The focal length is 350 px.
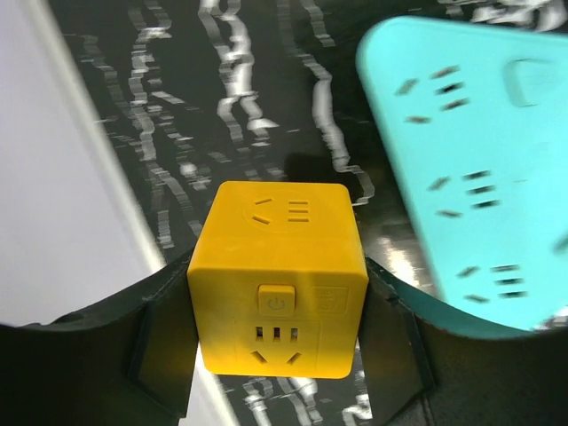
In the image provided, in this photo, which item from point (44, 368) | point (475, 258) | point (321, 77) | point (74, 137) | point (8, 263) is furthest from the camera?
point (74, 137)

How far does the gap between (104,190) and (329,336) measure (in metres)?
0.209

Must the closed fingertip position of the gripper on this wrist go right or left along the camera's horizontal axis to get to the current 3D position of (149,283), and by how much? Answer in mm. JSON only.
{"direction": "left", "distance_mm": 38}

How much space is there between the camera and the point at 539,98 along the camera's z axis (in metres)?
0.115

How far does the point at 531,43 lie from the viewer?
113mm

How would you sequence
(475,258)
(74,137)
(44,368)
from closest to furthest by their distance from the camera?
(44,368), (475,258), (74,137)

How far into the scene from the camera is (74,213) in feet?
0.859

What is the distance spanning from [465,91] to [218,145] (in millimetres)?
135

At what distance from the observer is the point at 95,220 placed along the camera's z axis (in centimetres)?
26.2

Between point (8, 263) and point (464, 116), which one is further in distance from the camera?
point (8, 263)

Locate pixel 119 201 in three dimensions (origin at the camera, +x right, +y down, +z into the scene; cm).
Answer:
(-12.1, -1.1, 25.0)

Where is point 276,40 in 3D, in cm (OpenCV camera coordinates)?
(-0.5, -9.2, 18.0)

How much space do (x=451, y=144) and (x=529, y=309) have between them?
7.7 cm

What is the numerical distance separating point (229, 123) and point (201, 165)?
3.3 cm

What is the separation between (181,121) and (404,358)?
18.3cm

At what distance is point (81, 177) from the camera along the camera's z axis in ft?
0.840

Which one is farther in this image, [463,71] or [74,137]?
[74,137]

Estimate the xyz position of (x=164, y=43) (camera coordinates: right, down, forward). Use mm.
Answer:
(-70, -101, 200)

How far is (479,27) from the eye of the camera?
11.9cm

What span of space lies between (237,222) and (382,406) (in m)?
0.076

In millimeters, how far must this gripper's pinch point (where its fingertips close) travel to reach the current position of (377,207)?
69

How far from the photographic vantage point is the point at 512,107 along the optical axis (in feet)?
0.389

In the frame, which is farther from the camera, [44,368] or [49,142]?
[49,142]

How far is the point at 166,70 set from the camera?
0.205 metres

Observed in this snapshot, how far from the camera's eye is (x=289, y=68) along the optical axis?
182 mm

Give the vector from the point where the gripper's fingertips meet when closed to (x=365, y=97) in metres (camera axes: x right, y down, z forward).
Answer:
(0.042, -0.079, 0.024)

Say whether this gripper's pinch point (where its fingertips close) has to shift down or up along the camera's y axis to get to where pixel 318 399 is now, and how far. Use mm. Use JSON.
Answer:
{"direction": "down", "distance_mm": 110}
